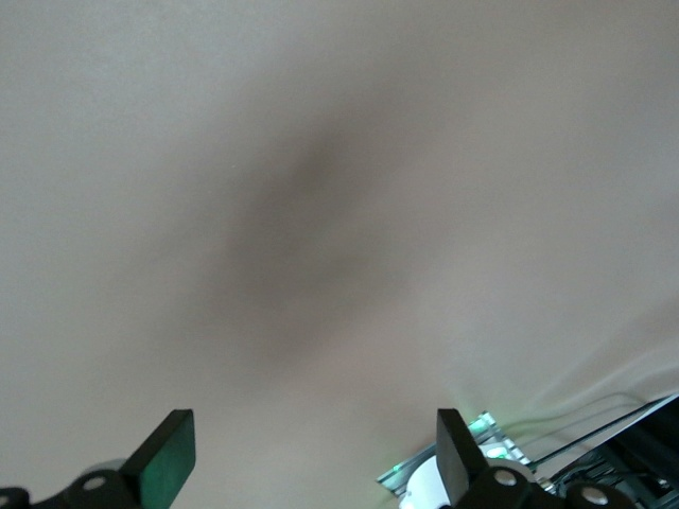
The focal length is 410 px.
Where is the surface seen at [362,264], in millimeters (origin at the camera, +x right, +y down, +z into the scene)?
(21, 6, 436)

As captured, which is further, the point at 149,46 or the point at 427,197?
the point at 427,197

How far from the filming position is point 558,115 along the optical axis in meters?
0.409

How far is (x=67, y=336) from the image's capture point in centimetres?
39.9

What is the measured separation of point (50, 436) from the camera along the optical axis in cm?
44.8

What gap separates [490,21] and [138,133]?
314 mm

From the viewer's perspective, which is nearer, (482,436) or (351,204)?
(351,204)

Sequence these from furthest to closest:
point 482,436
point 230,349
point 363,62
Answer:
point 482,436 > point 230,349 > point 363,62

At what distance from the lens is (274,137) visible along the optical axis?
35.9 centimetres

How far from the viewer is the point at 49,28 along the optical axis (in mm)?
291

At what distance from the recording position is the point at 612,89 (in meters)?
0.409

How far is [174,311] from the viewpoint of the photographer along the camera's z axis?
0.413 m

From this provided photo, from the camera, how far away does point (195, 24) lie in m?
0.309

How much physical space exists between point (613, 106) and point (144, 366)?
0.558 meters

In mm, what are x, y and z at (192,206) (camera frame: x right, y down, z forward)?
(-135, -48, 369)

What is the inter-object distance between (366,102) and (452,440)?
0.307 m

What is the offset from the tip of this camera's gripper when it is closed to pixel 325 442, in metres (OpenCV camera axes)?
(-0.013, 0.184, 0.384)

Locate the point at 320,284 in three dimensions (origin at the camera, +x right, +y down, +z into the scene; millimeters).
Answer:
(-23, 27, 436)

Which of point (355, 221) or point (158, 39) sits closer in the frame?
point (158, 39)

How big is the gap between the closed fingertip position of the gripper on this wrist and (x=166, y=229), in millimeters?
273

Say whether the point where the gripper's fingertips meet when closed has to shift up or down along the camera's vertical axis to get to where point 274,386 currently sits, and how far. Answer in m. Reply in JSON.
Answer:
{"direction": "down", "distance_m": 0.088}

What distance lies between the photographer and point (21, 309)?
14.85 inches

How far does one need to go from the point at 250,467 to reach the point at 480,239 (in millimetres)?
412

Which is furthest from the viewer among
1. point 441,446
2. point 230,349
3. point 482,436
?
point 482,436

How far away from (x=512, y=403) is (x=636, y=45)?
0.467 meters

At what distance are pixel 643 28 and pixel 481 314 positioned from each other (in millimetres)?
331

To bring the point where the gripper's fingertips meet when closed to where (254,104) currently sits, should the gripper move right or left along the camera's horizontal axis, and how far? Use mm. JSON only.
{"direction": "left", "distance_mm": 64}
